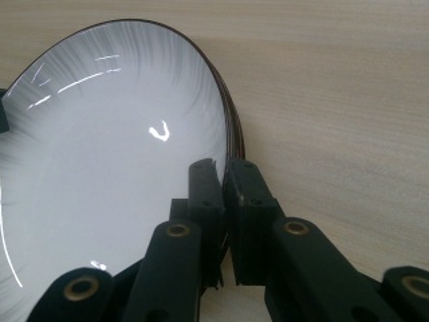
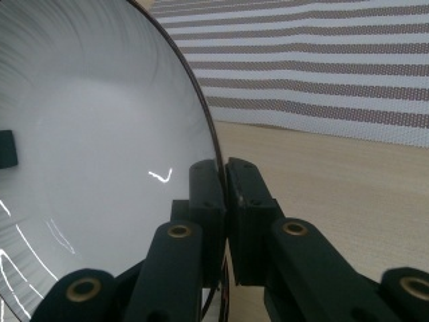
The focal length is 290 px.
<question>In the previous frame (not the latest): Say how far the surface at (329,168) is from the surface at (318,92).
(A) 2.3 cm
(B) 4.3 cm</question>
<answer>B</answer>
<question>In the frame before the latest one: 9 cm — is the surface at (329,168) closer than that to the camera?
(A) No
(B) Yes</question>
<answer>A</answer>
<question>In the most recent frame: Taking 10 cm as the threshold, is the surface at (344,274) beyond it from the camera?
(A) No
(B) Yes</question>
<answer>A</answer>
